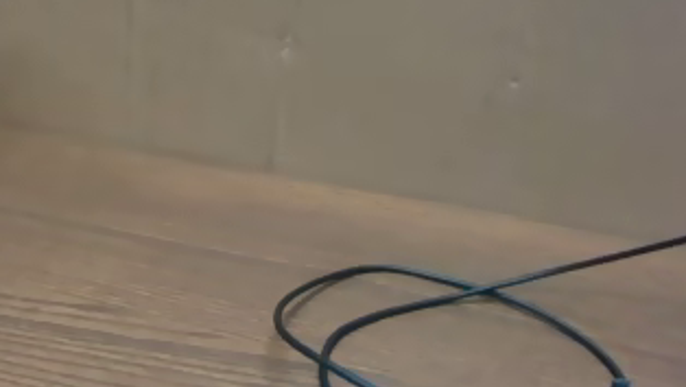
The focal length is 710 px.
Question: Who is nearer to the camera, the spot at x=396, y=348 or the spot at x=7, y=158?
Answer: The spot at x=396, y=348 is nearer the lens.

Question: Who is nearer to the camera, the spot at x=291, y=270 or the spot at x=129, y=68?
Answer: The spot at x=291, y=270 is nearer the lens.

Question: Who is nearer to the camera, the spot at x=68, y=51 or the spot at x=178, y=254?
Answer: The spot at x=178, y=254 is nearer the lens.

